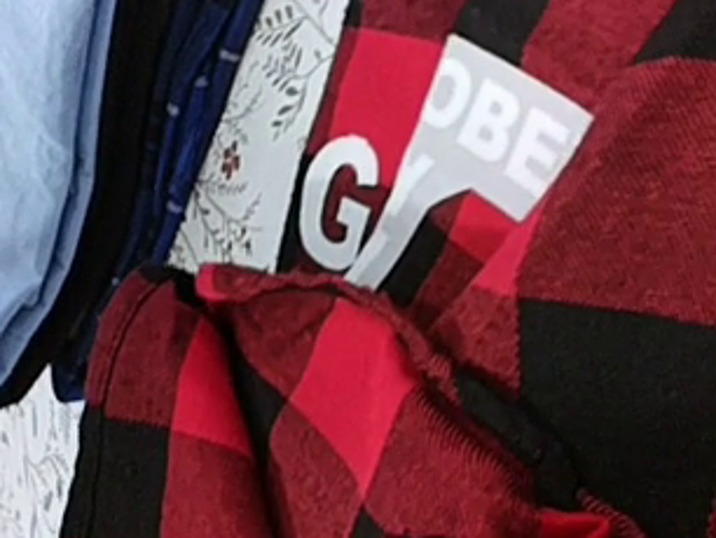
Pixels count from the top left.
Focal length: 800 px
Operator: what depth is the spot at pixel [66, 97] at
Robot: Approximately 26.6 centimetres.
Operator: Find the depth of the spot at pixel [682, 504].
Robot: Approximately 10.4 centimetres.
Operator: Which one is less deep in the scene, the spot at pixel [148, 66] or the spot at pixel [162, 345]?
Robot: The spot at pixel [162, 345].
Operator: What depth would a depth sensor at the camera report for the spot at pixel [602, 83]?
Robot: Approximately 13.9 centimetres.
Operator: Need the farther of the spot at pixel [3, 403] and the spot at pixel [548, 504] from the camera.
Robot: The spot at pixel [3, 403].
